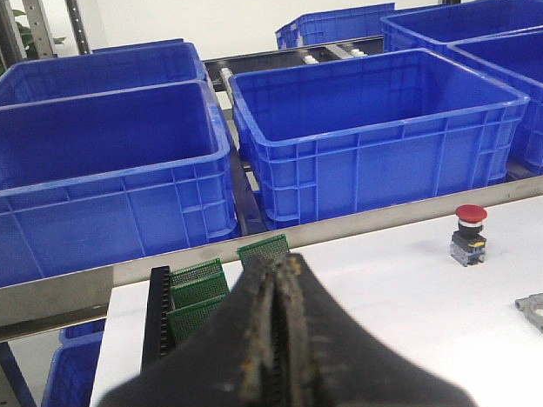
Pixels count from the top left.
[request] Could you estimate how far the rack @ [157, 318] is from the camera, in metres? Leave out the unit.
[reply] 0.421
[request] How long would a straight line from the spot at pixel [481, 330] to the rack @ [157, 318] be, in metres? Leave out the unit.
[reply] 0.346
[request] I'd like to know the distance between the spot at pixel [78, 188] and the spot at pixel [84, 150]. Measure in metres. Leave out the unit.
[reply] 0.318
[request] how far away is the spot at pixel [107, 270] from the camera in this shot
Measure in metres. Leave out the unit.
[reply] 0.621
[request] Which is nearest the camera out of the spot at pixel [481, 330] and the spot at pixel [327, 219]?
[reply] spot at pixel [481, 330]
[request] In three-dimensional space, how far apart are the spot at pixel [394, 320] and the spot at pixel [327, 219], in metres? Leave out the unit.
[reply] 0.200
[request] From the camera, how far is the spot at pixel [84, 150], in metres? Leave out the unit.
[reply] 0.830
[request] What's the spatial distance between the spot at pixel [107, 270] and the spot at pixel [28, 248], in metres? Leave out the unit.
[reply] 0.105
